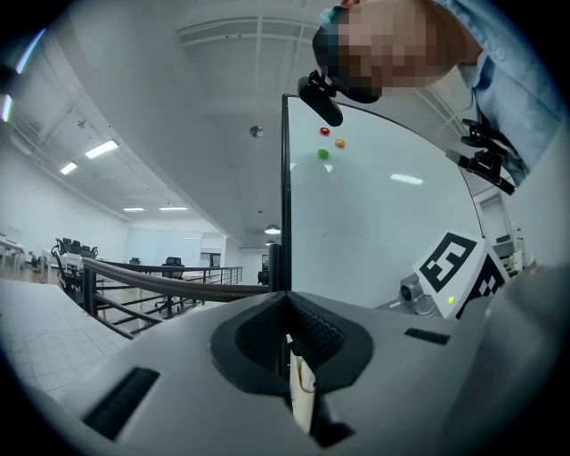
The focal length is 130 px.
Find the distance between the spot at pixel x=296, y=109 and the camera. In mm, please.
364 mm
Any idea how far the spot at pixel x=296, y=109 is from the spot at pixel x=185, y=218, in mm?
5454 mm
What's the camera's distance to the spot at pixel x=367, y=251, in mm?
249 mm
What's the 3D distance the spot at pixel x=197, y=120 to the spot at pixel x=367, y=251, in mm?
2703 mm
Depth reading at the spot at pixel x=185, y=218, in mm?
4326 mm
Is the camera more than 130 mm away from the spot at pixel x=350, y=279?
yes
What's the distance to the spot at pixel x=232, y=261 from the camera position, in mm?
4779 mm
